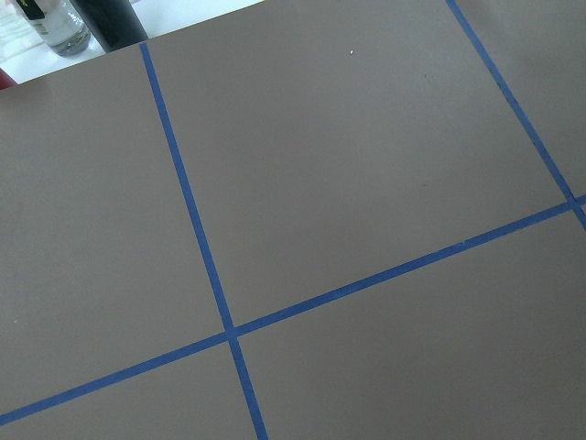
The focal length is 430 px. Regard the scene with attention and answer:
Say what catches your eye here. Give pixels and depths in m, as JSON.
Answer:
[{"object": "bottle", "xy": [59, 27], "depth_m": 0.643}]

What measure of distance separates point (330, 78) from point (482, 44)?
0.20 metres

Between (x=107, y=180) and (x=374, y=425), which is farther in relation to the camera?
(x=107, y=180)

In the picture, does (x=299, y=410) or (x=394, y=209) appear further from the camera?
(x=394, y=209)

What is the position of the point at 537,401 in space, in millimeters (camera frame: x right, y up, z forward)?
(239, -175, 415)

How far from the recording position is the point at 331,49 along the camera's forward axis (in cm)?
54.9

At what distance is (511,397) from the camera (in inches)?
16.43

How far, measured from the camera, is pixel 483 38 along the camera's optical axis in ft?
1.77

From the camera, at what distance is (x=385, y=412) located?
41.9 cm

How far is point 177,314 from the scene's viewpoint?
0.46 m

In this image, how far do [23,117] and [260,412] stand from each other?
18.34 inches

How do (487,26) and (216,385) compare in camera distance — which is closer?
(216,385)

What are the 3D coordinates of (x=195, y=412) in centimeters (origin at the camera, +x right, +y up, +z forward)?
(-9.9, -19.1, 42.9)

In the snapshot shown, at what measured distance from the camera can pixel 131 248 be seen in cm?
48.3

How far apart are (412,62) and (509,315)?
321 millimetres

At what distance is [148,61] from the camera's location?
55.8cm

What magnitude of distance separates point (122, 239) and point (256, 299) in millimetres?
171

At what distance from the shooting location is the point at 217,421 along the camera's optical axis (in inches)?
16.74
